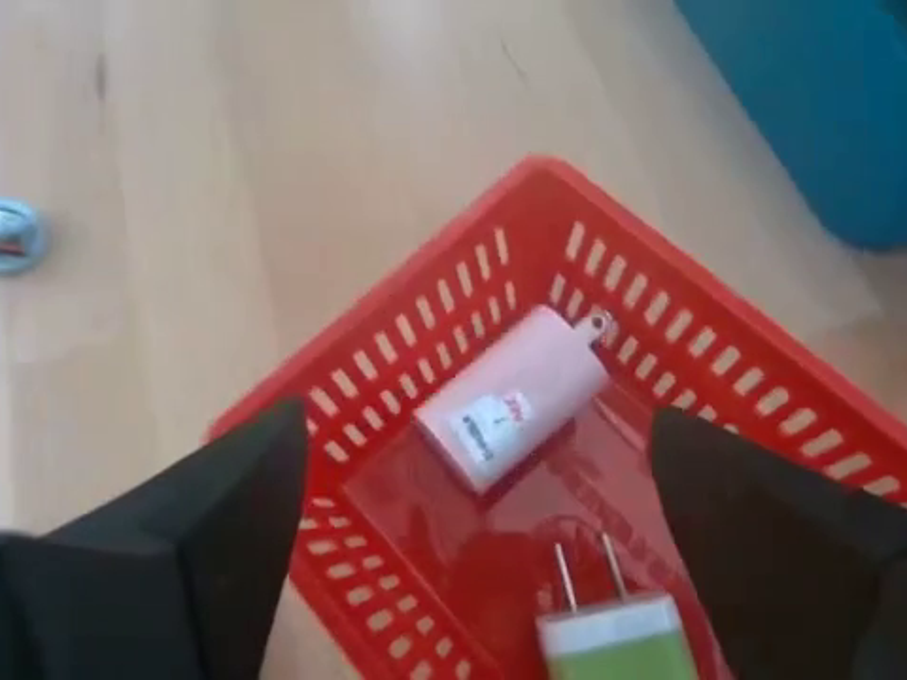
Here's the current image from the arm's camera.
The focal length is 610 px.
In this wrist-cam shot, is the red basket located at column 422, row 573 on the left or the right side of the fingers? Reply in plain English.
Left for the red basket located at column 422, row 573.
Along the approach direction, how far must the gripper still advance to reach the red basket located at column 422, row 573? Reply in plain English.
Something like 4.2 centimeters.
Which direction, up or down in its own view, must the hand go to point right at the red basket located at column 422, row 573? Reply in plain English.
Shift down, then it points at the red basket located at column 422, row 573.
